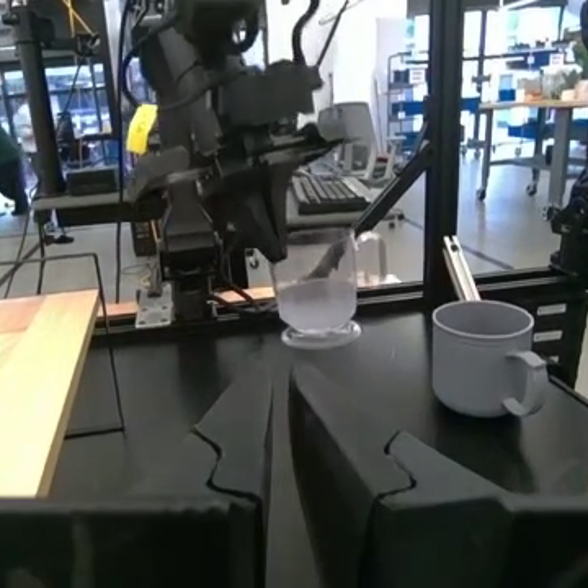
width across the grey mug @ (x=490, y=383) ... 9.7 centimetres
distance between the grey mug @ (x=490, y=383) and the handle @ (x=523, y=407) ... 3.2 centimetres
the grey mug @ (x=490, y=383) distance from viewpoint ... 46.7 centimetres
